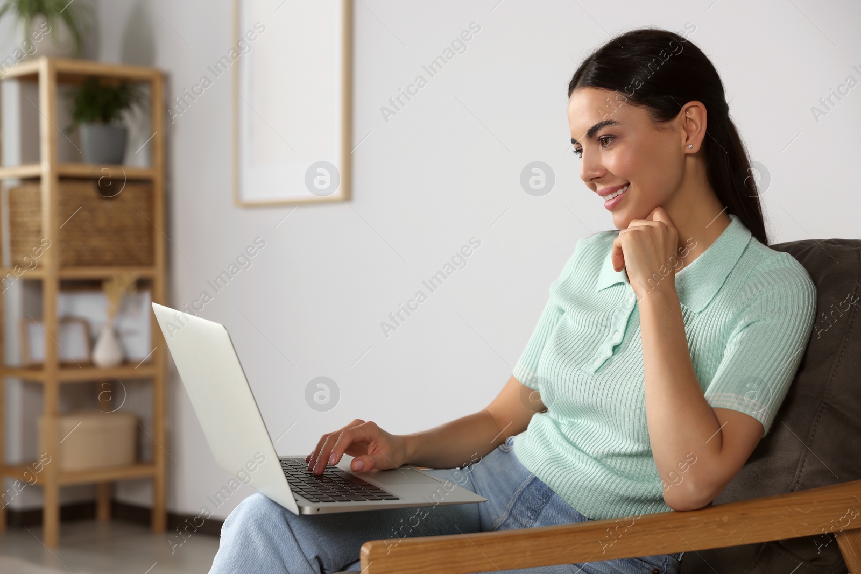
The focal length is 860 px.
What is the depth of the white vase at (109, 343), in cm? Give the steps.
Edge pixels: (106, 323), (106, 367)
Physical size: about 16.6 cm
Apparent size = 367 - 323 = 44 px
Depth = focal length * physical size / apparent size = 860 * 16.6 / 44 = 324.5 cm
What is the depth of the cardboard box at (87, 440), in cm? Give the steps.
Edge pixels: (37, 441), (136, 439)
Physical size: about 36.9 cm
Apparent size = sqrt((136 - 37)^2 + (441 - 439)^2) = 99 px
Depth = focal length * physical size / apparent size = 860 * 36.9 / 99 = 320.5 cm
